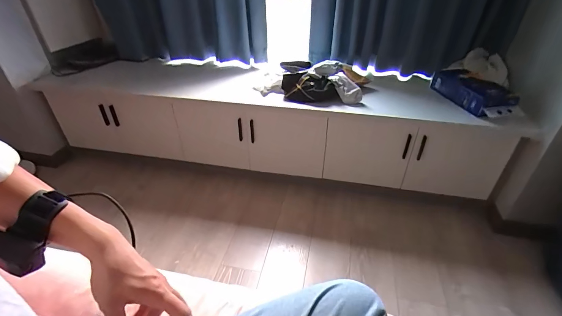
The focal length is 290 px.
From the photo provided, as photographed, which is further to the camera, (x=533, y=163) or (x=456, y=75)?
(x=456, y=75)

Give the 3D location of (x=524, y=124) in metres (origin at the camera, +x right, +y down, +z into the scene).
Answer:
(0.921, -0.126, 1.087)

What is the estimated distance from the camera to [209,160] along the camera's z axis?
159.5cm

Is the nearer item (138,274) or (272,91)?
(138,274)

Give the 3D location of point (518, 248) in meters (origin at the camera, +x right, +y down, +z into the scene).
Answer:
(0.985, 0.376, 1.190)

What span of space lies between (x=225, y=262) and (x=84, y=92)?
125.5 centimetres

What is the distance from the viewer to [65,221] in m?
0.338

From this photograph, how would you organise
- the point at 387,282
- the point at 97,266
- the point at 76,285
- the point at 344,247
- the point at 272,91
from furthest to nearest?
the point at 272,91 → the point at 344,247 → the point at 387,282 → the point at 76,285 → the point at 97,266

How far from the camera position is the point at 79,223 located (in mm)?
342

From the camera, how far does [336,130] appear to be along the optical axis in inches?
51.57

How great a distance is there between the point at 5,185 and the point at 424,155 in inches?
53.27

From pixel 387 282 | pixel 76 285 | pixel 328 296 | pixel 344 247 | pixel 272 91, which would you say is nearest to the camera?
pixel 328 296

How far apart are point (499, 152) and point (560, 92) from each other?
0.284 m

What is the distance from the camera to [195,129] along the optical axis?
1.490 m

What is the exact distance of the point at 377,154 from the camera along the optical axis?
4.411 ft

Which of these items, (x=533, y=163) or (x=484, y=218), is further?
(x=484, y=218)

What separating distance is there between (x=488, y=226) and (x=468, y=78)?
0.657 m

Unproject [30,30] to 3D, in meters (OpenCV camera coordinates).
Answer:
(-1.367, -0.694, 1.571)

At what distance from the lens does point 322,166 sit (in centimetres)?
148.4

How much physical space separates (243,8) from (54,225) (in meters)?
1.770

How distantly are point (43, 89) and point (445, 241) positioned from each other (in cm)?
224.9

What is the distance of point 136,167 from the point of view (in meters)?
1.693

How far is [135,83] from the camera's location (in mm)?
1709
